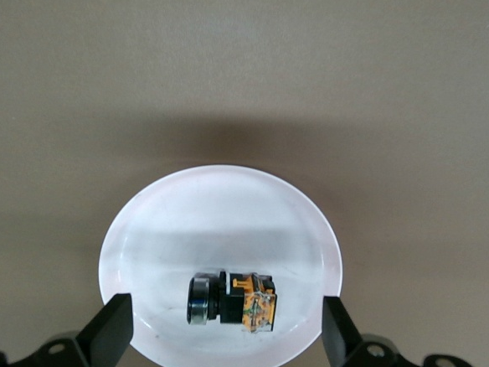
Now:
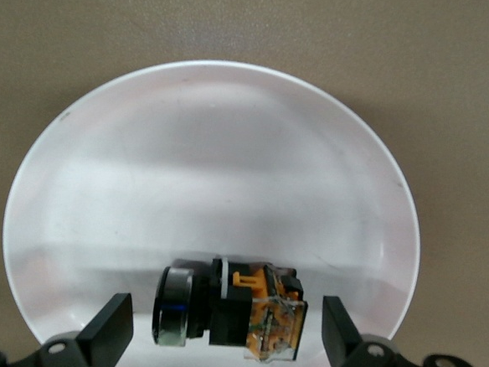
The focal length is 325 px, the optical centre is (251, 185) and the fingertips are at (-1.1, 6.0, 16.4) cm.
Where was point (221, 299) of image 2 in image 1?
[226, 295]
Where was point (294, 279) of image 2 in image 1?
[270, 282]
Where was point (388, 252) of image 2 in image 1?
[326, 263]
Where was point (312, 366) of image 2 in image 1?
[287, 338]
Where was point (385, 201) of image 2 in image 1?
[321, 233]
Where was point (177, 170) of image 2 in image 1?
[197, 220]
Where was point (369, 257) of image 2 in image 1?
[315, 266]
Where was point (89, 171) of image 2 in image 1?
[145, 223]
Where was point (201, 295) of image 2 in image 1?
[214, 293]
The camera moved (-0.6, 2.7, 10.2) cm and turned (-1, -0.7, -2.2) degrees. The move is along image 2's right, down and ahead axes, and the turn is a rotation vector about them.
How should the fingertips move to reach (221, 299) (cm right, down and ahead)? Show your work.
Same point in image 1: (226, 295)
Lens distortion: small, but the shift is too small to rely on once the turn is undone
Depth by eye ≈ 13.9 cm
Right of the camera = (x - centre x) · depth / focal length = (221 - 251) · 13.9 / 325 = -1.3 cm
Down from the camera = (y - centre y) · depth / focal length = (299 - 185) · 13.9 / 325 = 4.9 cm
Offset = (right, down, depth) - fingertips = (-1.3, 4.9, 13.9) - (-1.1, 6.0, 16.4) = (-0.2, -1.1, -2.5) cm
If I closed now, would that point be between the fingertips? maybe
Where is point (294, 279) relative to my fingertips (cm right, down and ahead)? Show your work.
Same point in image 1: (270, 282)
Lens distortion: small
Without the rotation = (270, 282) rotated by (1, 0.7, 2.2) degrees = (270, 277)
Parallax in x = 270 - 294 = -24 px
Pixels from centre = 270 - 251 = 19 px
Depth = (focal length · move right - pixels from centre · move ahead) / parallax = (325 · (-0.6) - 19 · 10.2) / (-24) = (-195 - 193.8) / (-24) = -388.8 / (-24) = 16.2 cm
Right of the camera = (x - centre x) · depth / focal length = (294 - 251) · 16.2 / 325 = 2.1 cm
Down from the camera = (y - centre y) · depth / focal length = (279 - 185) · 16.2 / 325 = 4.7 cm
Offset = (right, down, depth) - fingertips = (2.1, 4.7, 16.2) - (-1.1, 6.0, 16.4) = (3.2, -1.3, -0.2) cm
If I closed now, would that point be between the fingertips? maybe
